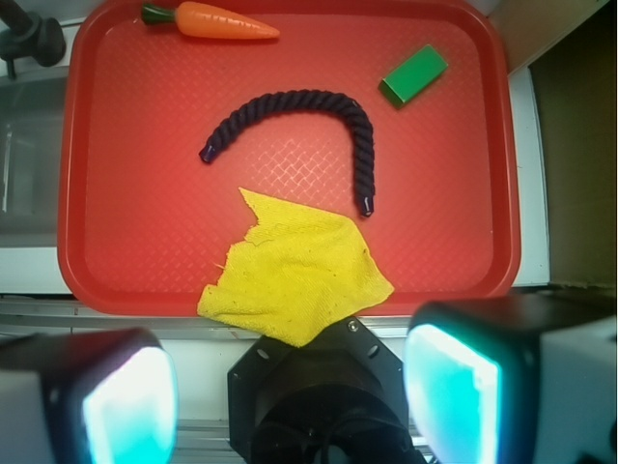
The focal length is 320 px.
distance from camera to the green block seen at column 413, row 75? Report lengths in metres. 0.274 metres.
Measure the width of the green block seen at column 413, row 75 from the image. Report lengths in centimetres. 2.9 centimetres.
